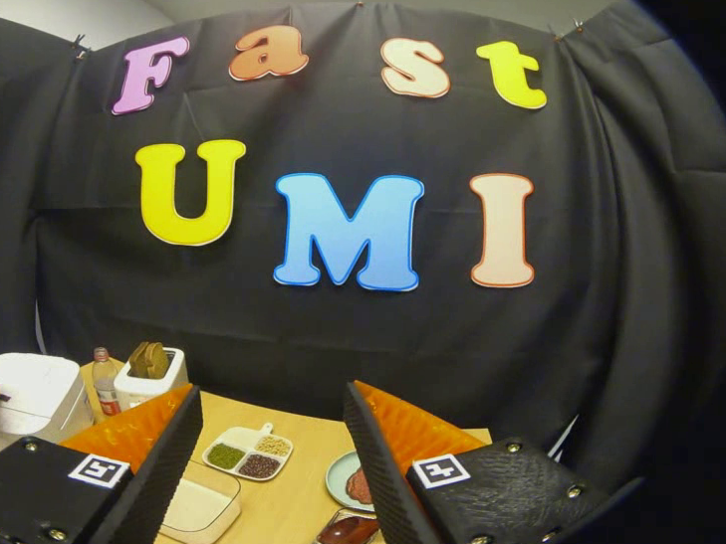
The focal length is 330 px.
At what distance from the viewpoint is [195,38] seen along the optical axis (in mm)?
625

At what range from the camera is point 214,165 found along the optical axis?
0.68 m

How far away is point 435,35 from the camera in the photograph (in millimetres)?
661

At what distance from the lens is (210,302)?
73.8 centimetres

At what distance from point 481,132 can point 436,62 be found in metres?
0.25

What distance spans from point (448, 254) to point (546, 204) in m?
0.30

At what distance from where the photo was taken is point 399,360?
76.0 centimetres

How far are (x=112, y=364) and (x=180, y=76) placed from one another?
0.89m

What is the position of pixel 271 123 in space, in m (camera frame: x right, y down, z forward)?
(-0.202, -0.408, 0.676)

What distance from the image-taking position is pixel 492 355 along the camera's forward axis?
2.435 feet

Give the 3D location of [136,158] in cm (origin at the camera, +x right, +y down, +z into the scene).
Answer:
(-59.3, -35.5, 65.6)

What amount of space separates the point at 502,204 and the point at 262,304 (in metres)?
0.64

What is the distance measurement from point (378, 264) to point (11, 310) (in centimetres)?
120.9

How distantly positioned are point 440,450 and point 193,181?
31.78 inches

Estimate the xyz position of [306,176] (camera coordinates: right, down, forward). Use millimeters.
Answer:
(-123, -249, 700)

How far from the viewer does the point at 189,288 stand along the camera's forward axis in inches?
28.76

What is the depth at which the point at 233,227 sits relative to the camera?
0.71 m

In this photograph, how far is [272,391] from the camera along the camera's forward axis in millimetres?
774
